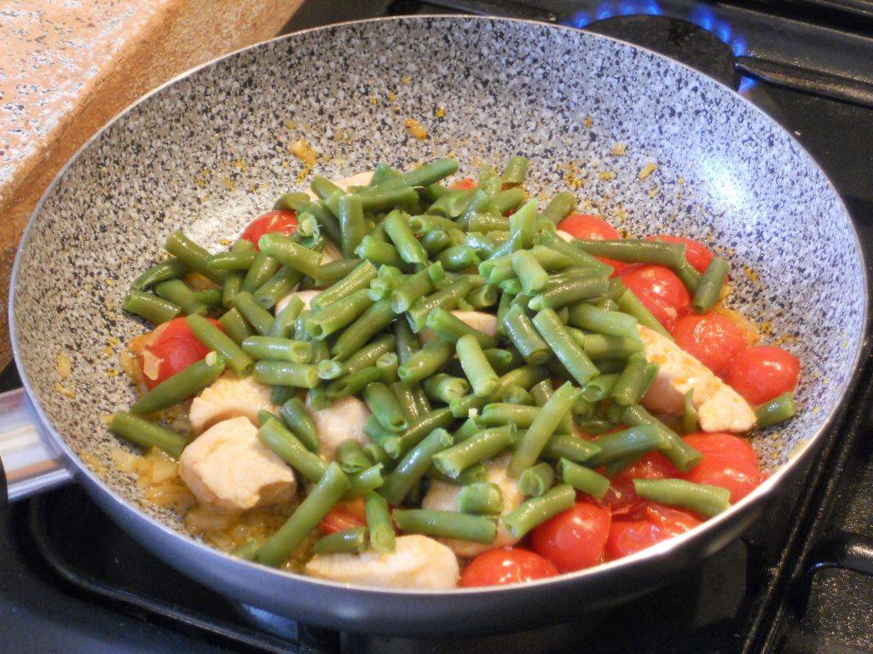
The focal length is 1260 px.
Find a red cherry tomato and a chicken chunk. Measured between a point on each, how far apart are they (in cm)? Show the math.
Red cherry tomato: at (505, 568), depth ≈ 39.1 cm
Chicken chunk: at (393, 567), depth ≈ 38.2 cm
Gap in the image plane ≈ 3.5 cm
Depth gap = 39.1 − 38.2 = 0.9 cm
Distance = √(gap in the image plane² + depth gap²) = √(3.5² + 0.9²) = 3.6 cm
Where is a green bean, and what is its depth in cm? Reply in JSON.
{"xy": [304, 517], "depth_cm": 39.5}
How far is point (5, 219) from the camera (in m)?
0.480
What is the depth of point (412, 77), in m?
0.549
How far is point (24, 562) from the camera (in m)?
0.422
